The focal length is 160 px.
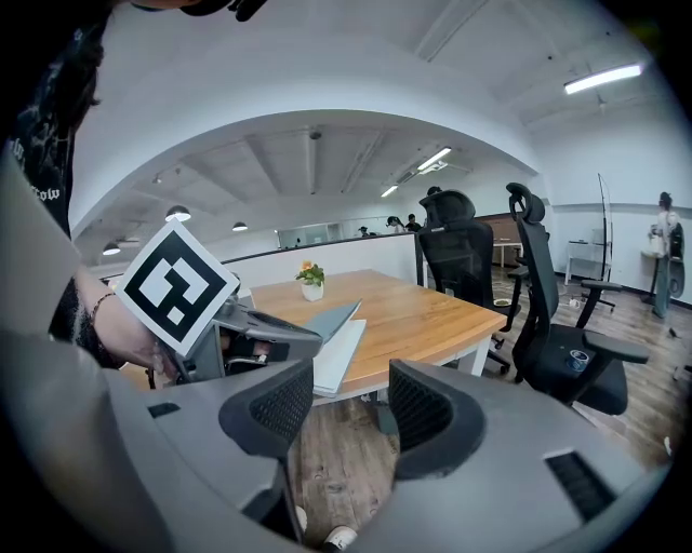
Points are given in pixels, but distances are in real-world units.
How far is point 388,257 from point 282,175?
484.0 centimetres

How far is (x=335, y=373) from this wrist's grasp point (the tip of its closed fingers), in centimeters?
14.6

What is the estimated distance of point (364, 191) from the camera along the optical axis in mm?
5829

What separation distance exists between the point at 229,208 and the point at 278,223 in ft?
6.301

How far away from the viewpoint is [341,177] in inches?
201.37

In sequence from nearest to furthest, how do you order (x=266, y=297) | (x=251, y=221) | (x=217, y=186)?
(x=266, y=297), (x=217, y=186), (x=251, y=221)

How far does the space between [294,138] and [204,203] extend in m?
3.711

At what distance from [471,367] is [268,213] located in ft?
20.935

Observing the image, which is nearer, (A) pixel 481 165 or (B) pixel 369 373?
(B) pixel 369 373

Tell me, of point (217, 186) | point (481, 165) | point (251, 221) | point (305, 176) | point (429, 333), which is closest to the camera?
point (429, 333)

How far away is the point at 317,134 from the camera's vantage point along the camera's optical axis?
2.181 m

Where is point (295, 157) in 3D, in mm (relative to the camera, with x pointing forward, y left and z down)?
(3533, 1385, -3180)

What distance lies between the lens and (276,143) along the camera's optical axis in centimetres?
282.6

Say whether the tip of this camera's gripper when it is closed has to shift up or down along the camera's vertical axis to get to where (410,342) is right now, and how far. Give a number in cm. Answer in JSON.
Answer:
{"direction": "down", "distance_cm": 6.7}

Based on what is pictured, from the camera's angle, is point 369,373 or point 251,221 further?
point 251,221

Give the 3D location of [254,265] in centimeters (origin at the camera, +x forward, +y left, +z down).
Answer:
(110.1, 69.6, -10.6)

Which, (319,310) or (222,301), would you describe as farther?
(319,310)

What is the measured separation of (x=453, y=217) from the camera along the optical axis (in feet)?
2.322

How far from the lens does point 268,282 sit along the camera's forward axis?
1.144 meters

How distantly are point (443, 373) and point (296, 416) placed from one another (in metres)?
0.093

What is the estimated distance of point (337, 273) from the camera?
1221mm

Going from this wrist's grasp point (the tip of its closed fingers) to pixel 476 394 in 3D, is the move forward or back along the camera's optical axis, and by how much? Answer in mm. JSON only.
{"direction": "back", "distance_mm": 56}

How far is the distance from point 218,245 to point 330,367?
682.5 cm

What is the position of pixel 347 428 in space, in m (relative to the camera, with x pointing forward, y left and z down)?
(0.741, 0.009, 0.852)

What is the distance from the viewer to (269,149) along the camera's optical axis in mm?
2995

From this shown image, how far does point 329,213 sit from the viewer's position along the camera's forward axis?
570.8 cm

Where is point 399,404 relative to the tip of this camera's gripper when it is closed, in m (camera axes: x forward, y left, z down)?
(-0.017, -0.040, 0.029)
